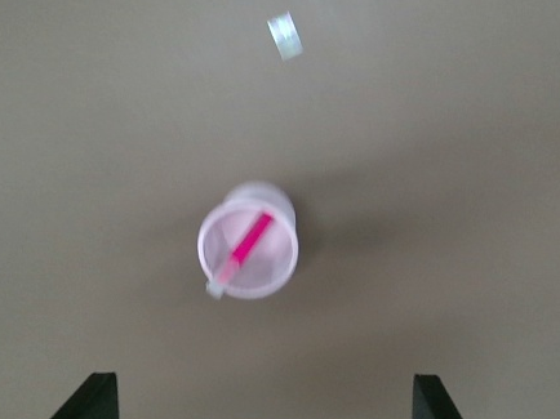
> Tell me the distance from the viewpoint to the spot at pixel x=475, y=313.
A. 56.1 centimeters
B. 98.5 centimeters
A
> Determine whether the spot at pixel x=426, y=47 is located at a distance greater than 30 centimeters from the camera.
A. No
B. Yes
B
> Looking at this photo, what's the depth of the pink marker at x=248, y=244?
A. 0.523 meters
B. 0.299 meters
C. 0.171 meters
A
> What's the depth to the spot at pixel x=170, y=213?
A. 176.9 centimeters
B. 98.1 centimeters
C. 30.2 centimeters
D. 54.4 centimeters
D
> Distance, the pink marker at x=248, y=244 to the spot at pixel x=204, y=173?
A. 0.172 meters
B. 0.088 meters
B
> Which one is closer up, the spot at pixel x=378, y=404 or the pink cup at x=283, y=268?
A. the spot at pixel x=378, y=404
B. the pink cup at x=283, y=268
B
